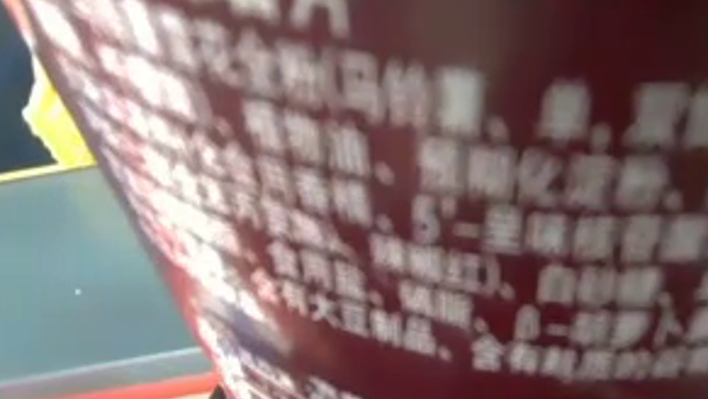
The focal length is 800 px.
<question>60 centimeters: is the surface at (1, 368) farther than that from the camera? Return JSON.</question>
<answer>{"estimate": false}</answer>
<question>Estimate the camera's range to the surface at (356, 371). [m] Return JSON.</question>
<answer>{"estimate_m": 0.047}</answer>
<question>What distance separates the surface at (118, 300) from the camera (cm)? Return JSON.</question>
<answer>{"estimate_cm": 27.7}</answer>
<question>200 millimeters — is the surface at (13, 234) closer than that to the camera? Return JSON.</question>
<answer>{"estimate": false}</answer>
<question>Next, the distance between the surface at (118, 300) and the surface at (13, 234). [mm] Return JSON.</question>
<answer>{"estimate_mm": 59}</answer>
